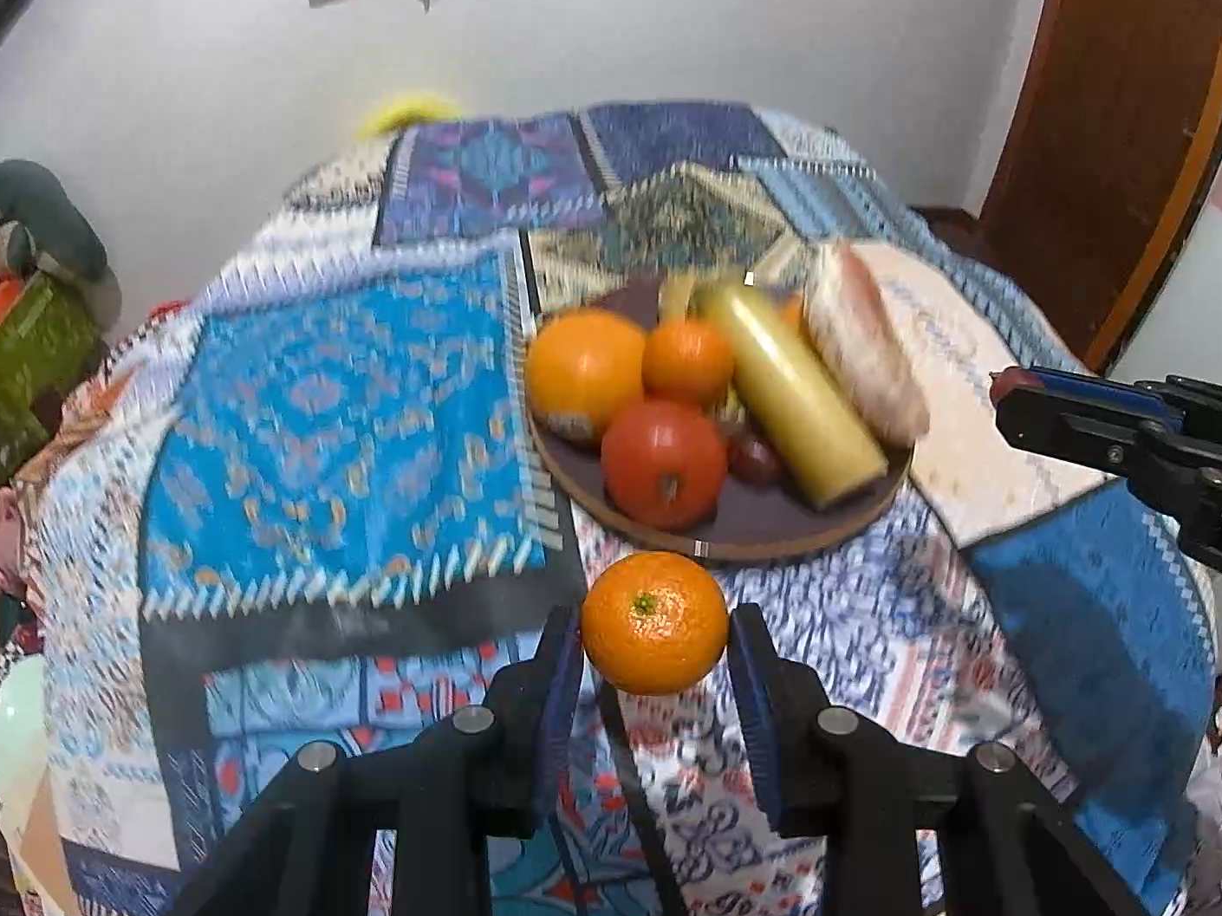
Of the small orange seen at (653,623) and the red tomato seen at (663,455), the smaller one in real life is the small orange.
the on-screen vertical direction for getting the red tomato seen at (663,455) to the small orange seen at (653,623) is down
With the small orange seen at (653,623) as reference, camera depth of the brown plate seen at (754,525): farther.
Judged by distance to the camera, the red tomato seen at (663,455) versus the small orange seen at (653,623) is farther.
